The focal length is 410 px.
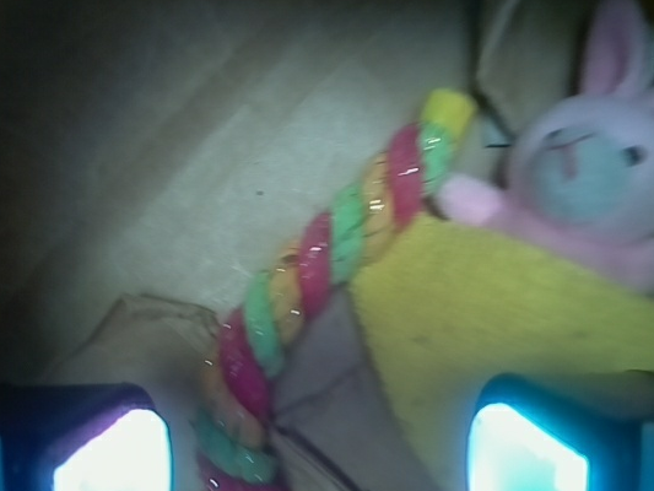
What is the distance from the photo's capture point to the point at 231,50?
104 mm

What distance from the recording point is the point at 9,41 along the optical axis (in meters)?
0.07

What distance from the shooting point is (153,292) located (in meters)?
0.11

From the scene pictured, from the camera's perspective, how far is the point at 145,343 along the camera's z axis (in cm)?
10.5

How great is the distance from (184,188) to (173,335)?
40mm

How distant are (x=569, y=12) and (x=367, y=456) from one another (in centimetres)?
13.2

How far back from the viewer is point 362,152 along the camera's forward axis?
0.11 meters

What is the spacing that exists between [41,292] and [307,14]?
0.10 metres

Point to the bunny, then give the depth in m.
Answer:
(598, 178), 0.078 m

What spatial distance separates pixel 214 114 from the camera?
0.11 m

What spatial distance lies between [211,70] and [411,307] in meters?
0.08

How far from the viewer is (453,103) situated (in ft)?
0.32

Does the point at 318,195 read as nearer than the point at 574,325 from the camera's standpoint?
No

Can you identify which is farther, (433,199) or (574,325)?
(433,199)

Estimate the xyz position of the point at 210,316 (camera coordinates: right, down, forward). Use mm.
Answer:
(-31, 19, 106)

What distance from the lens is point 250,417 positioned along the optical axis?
3.67 inches

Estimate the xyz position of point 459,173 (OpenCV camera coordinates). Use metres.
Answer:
(0.033, -0.018, 0.104)

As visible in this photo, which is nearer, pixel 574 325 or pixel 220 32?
pixel 574 325

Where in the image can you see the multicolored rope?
(302,301)
